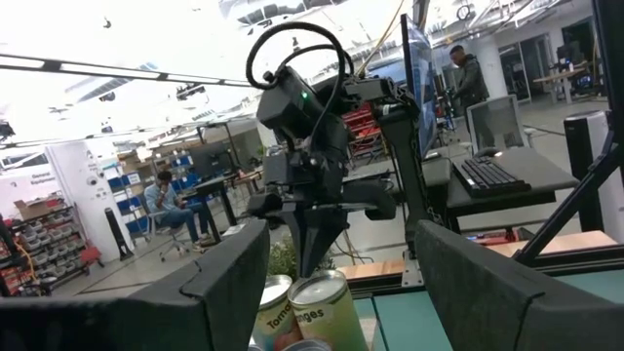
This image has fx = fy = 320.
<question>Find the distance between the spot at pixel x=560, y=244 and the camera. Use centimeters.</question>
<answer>69.8 cm</answer>
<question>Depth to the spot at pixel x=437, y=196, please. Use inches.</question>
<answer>41.3 in</answer>
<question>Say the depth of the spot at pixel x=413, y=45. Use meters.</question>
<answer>0.946 m</answer>
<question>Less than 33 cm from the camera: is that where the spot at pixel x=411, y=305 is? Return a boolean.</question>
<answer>False</answer>
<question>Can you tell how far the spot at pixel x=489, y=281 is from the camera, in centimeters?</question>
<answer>6.8 cm</answer>
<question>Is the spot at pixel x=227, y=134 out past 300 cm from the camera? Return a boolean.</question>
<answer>True</answer>
